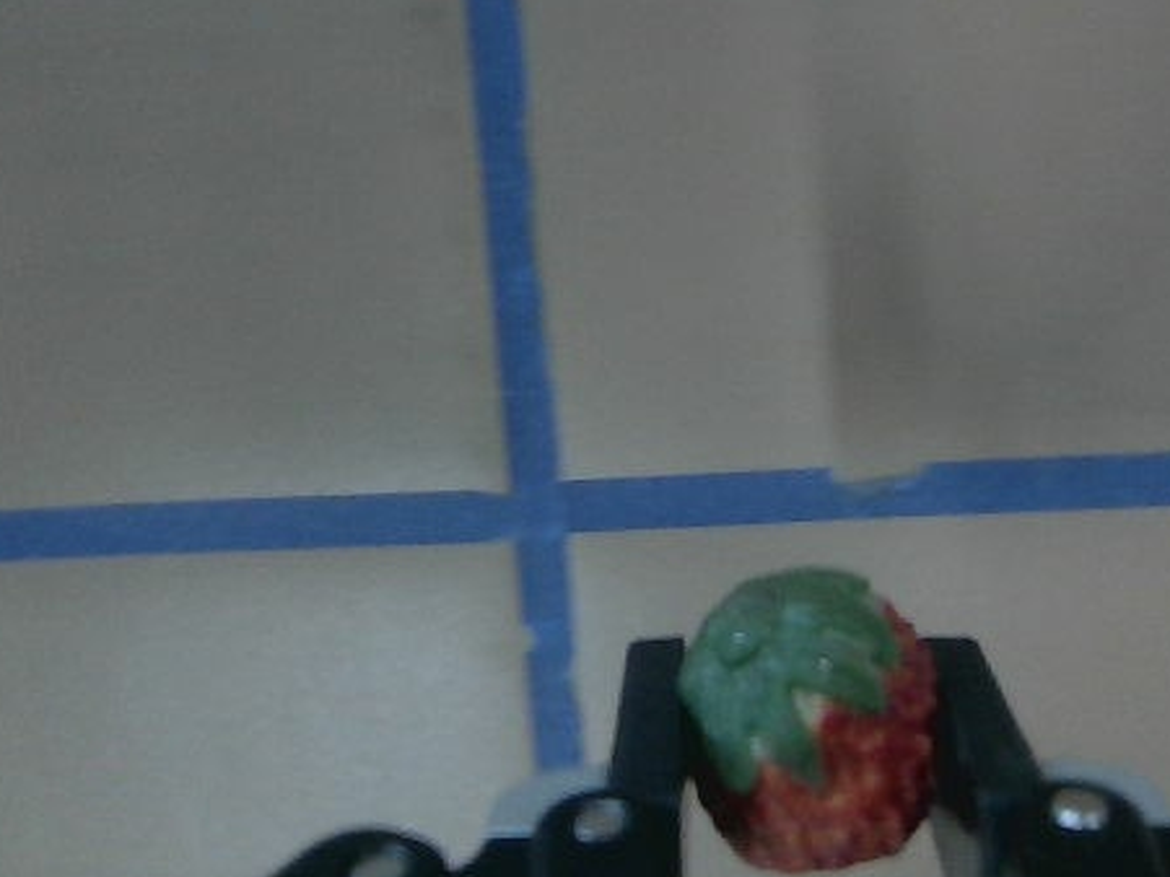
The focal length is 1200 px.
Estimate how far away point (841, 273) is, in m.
0.212
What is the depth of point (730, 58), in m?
0.209
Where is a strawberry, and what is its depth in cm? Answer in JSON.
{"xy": [808, 694], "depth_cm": 12.7}
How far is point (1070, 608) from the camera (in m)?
0.215
